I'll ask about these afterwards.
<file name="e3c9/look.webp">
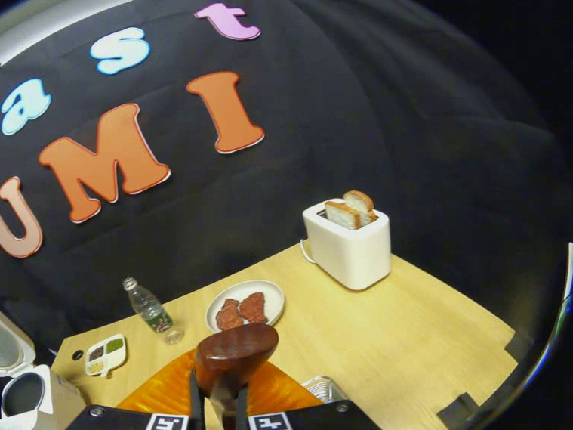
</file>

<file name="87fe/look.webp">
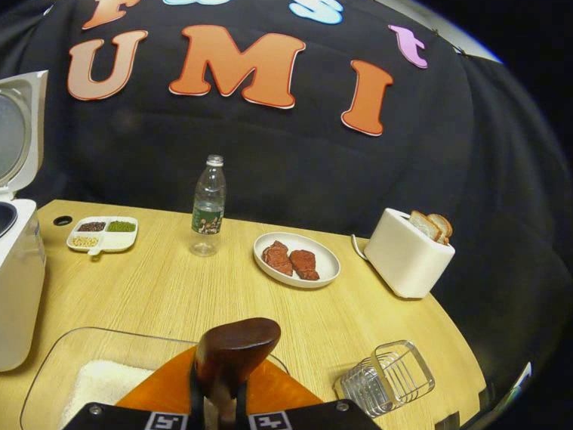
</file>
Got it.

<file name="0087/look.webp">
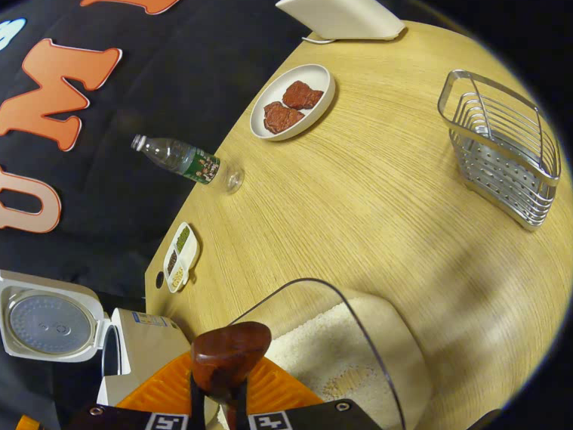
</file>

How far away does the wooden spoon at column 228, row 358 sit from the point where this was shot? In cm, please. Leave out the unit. 7
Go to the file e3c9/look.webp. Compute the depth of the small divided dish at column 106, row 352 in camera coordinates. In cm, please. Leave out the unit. 44
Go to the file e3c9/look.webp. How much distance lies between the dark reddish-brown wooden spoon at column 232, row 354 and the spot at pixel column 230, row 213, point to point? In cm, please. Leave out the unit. 72
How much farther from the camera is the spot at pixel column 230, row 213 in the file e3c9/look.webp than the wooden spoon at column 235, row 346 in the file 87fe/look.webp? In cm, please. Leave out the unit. 70
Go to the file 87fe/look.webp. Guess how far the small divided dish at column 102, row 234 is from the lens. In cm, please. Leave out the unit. 43
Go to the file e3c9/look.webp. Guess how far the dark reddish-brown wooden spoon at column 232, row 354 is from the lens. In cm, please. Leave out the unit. 8
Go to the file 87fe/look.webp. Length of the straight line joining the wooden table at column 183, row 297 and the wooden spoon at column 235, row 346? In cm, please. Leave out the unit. 33
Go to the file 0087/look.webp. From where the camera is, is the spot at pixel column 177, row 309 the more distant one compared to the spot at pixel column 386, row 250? Yep.
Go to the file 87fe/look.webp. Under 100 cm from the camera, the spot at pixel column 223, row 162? Yep.
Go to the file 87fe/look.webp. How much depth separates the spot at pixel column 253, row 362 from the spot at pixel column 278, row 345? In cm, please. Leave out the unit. 23
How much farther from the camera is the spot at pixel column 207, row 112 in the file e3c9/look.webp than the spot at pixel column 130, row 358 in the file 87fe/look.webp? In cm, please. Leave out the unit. 46
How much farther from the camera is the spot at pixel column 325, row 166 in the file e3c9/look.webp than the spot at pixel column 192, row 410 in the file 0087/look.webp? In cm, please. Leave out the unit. 82
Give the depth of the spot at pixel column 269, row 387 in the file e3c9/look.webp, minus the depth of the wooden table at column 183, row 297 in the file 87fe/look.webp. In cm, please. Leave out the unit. -27
